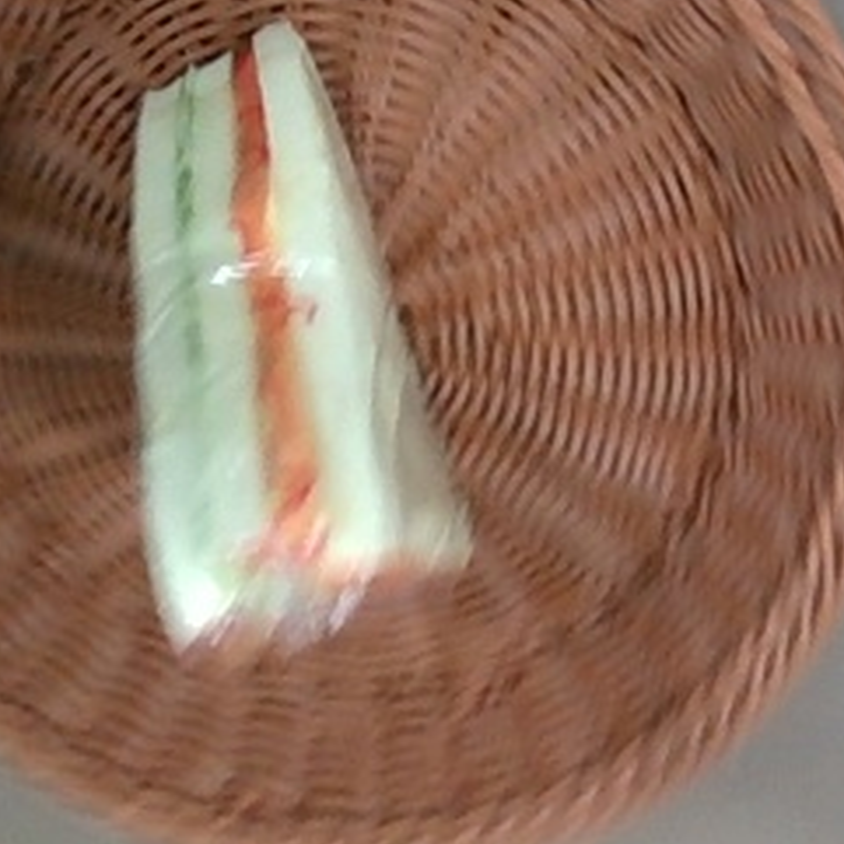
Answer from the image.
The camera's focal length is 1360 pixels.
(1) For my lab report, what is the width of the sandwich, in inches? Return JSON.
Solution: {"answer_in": 2.2}
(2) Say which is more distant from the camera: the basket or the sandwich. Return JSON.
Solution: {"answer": "basket"}
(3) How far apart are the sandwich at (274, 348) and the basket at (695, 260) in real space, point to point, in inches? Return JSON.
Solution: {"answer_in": 5.2}
